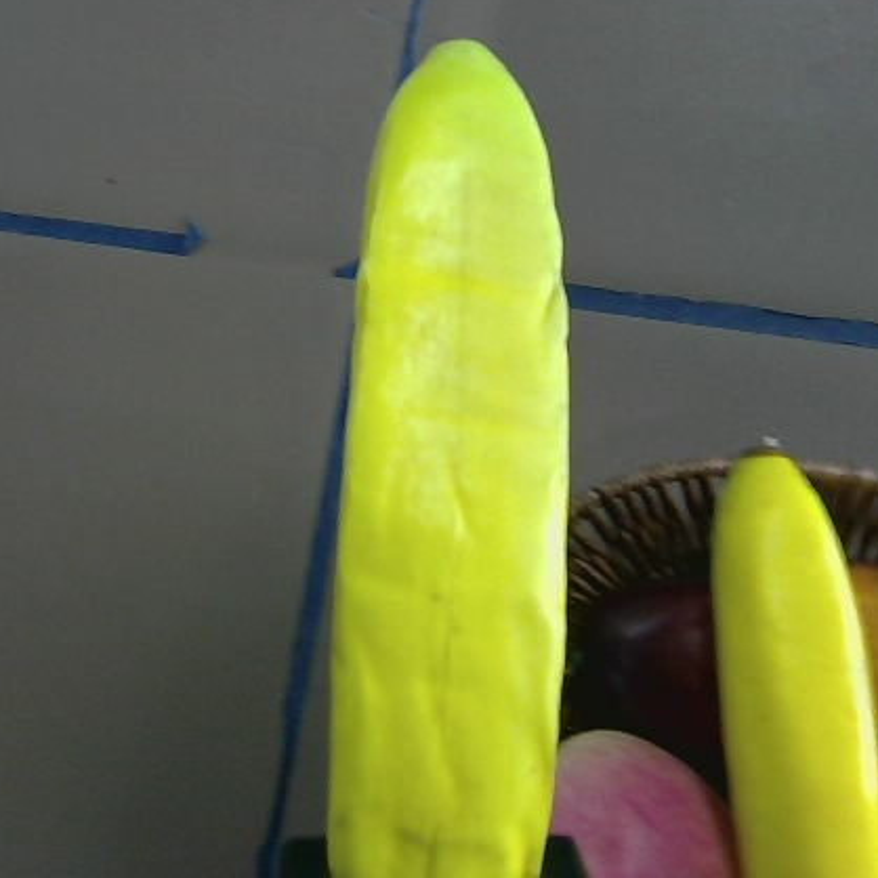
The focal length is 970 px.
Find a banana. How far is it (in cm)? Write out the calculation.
Location: (454, 488)
Edges: (344, 457), (565, 464)
Size in pixels = √((565 - 344)² + (464 - 457)²) = 221 px
Actual size ≈ 2.9 cm
Depth = focal length × actual size / size in pixels = 970 × 2.9 / 221 = 12.7 cm
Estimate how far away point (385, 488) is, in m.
0.13
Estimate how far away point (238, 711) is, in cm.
44.3
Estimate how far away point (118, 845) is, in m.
0.46
